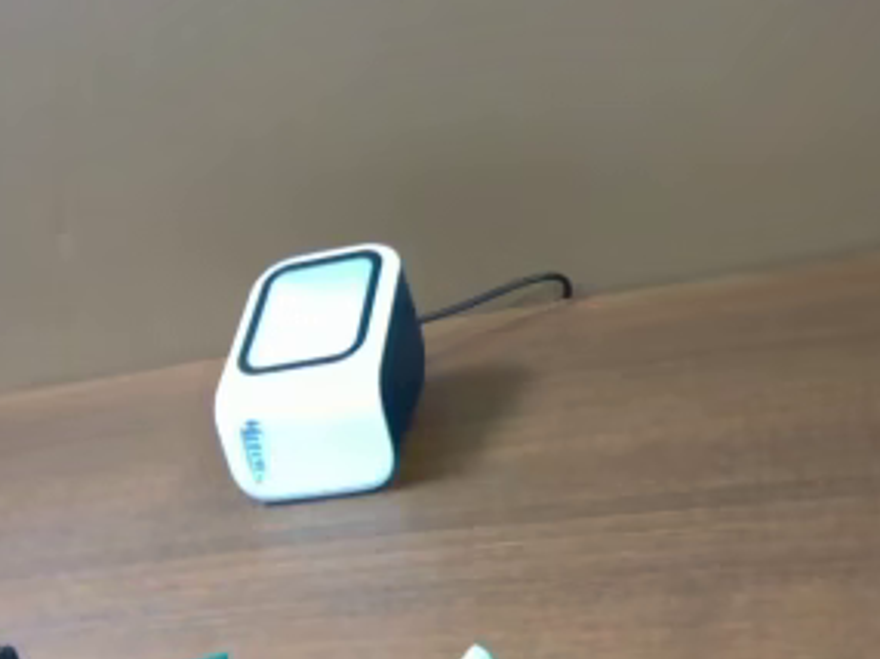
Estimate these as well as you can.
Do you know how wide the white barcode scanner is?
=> 10.6 cm.
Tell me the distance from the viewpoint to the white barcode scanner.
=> 49.4 cm.
